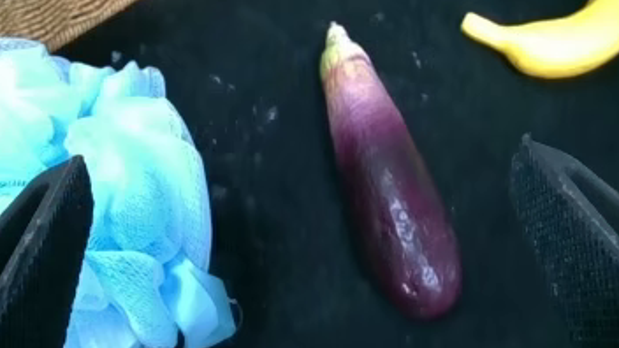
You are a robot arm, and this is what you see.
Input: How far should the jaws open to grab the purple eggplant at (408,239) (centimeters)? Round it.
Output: About 4 centimeters.
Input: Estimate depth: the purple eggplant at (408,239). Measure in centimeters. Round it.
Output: About 26 centimeters.
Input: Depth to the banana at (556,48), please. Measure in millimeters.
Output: About 334 millimeters.
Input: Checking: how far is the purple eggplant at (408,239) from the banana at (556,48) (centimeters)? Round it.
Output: About 17 centimeters.
